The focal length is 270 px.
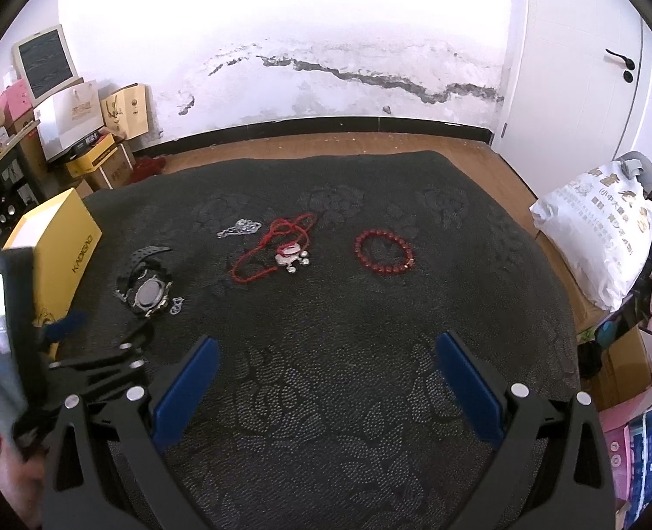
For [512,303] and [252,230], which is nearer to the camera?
[512,303]

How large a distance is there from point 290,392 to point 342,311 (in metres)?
0.09

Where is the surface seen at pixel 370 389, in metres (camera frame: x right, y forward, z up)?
(0.037, 0.204, -0.106)

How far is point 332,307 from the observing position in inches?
10.09

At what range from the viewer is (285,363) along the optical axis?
0.22m

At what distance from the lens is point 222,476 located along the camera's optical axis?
0.15m

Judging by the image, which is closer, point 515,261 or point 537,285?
point 537,285

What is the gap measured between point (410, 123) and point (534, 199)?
87.6 centimetres

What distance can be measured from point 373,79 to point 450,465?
1.62 m

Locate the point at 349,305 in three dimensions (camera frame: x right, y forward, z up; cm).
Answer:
(2.3, 25.7, -4.0)

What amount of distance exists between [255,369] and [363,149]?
136.0 centimetres

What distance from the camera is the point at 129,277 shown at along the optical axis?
0.693 ft

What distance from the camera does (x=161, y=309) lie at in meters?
0.25

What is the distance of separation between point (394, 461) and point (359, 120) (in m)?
1.63

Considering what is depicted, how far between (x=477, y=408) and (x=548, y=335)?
0.25m

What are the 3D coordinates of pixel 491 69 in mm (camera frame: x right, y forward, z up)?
(1020, 1055, 1208)

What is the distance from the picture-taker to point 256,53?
3.486 ft

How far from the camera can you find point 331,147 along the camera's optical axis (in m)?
1.36

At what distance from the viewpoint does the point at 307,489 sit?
5.91 inches

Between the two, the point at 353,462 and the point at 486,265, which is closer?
the point at 353,462

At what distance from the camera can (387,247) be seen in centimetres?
30.2

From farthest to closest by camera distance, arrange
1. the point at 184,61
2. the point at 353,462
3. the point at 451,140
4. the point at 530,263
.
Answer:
the point at 451,140
the point at 184,61
the point at 530,263
the point at 353,462

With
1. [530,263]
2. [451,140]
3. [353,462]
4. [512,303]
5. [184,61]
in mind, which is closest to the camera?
[353,462]
